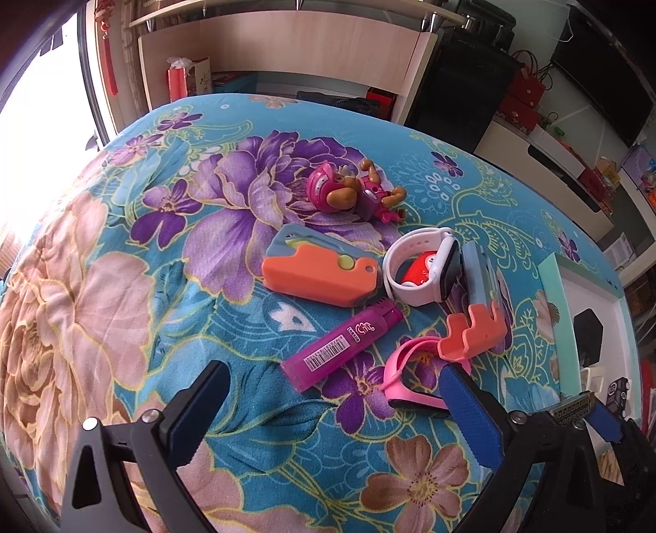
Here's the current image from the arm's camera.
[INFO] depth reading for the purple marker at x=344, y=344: 13.9 centimeters
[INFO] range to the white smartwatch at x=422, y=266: 17.0 centimeters
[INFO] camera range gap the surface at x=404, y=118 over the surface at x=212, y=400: 65.6 centimeters
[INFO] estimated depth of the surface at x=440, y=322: 17.0 centimeters
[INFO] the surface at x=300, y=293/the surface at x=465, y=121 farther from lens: the surface at x=465, y=121
